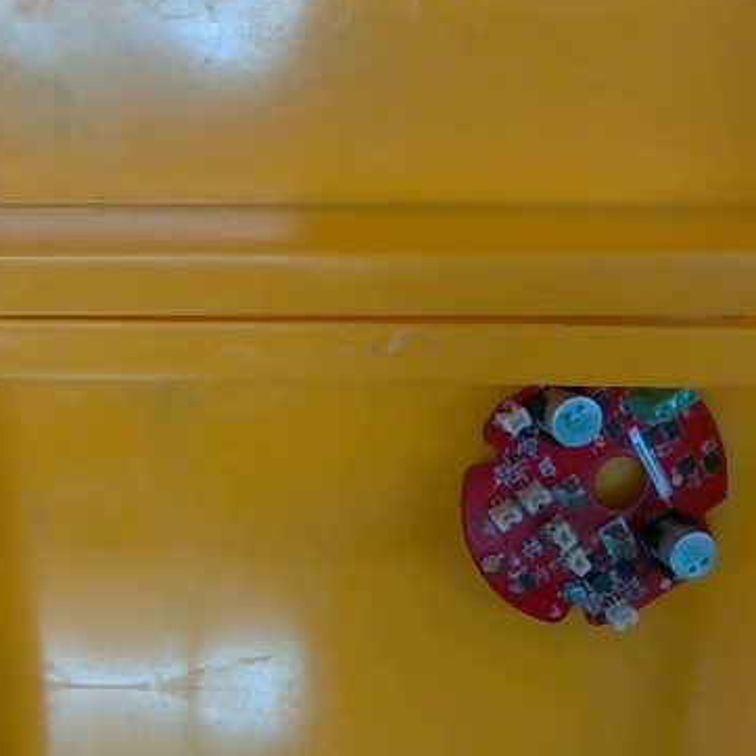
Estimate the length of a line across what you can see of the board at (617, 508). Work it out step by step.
Physical size ≈ 8.7 cm
Endpoints: (460, 506), (711, 510)
Size in pixels = √((711 − 460)² + (510 − 506)²) = 251 px
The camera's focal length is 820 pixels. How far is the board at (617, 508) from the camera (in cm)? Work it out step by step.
Depth = focal length × physical size ÷ size in pixels = 820 × 8.7 ÷ 251 = 28.4 cm
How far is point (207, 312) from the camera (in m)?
0.19
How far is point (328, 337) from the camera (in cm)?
19.4
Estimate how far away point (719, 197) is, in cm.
24.6
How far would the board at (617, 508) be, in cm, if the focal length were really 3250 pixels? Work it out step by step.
Depth = focal length × physical size ÷ size in pixels = 3250 × 8.7 ÷ 251 = 112.6 cm
